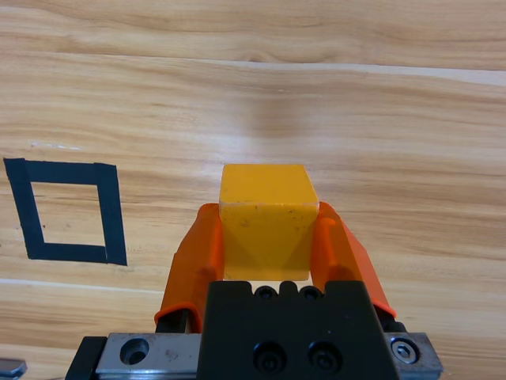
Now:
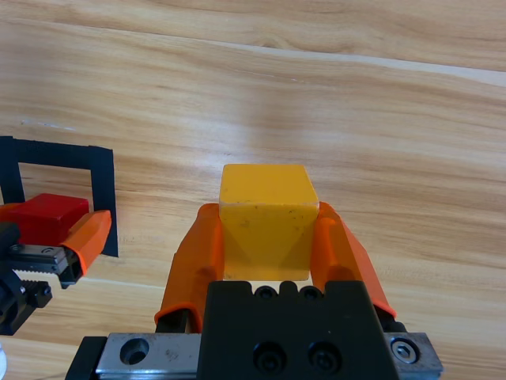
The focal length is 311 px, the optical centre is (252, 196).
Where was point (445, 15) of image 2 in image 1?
[420, 20]
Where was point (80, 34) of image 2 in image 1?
[80, 61]
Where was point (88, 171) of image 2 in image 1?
[95, 186]
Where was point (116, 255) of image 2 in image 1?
[125, 264]
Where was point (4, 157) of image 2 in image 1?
[18, 178]
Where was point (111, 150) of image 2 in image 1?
[114, 166]
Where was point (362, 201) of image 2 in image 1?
[355, 201]
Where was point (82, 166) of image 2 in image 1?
[89, 182]
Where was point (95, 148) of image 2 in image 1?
[100, 165]
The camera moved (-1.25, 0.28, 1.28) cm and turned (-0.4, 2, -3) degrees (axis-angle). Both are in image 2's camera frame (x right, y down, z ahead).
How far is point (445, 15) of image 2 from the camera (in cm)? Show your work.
Match in image 1: (420, 20)
Lens distortion: small
Corrected for the turn = (420, 20) rotated by (0.4, -2, 3) degrees = (416, 29)
Parallax in x = 416 − 445 = -29 px
Pixels from centre = 416 − 252 = 164 px
Depth = (focal length × move right − pixels from centre × move ahead) ÷ parallax = (311 × (-1.25) − 164 × 1.28) ÷ (-29) = (-388.75 − 209.92) ÷ (-29) = -598.67 ÷ (-29) = 20.6 cm
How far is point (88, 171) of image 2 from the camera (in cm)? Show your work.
Match in image 1: (95, 186)
Lens distortion: small
Corrected for the turn = (95, 186) rotated by (0.4, -2, 3) degrees = (82, 175)
Parallax in x = 82 − 88 = -6 px, too small to triangulate
Depth ≈ 25.7 cm
